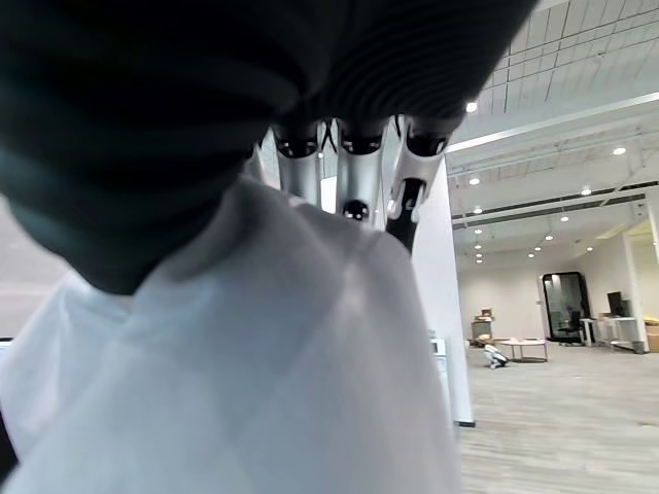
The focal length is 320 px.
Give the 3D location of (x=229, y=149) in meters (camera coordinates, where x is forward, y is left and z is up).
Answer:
(0.061, 0.016, 0.021)

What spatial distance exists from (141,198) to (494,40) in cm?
7.2

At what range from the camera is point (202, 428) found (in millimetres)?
60

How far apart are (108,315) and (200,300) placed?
2.3 centimetres

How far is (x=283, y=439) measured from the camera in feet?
0.20

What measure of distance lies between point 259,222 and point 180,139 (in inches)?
1.00

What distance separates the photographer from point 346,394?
0.07 m

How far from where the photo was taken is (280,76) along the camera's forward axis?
0.06 meters

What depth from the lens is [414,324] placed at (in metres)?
0.08

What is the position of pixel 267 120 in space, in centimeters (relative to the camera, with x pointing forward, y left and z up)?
(6.3, 0.9, 2.7)

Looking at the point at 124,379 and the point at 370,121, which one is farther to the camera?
the point at 370,121

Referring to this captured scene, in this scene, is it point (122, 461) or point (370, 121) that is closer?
point (122, 461)

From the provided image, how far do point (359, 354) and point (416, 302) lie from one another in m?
0.03

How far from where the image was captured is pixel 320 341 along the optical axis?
0.223ft

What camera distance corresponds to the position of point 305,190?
0.401 ft

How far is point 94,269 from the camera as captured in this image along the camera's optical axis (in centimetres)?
7.0

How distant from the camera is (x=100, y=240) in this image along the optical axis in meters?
0.06

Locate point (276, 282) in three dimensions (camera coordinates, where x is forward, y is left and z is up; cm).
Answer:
(7.0, 0.8, -0.4)

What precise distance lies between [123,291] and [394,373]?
66 mm
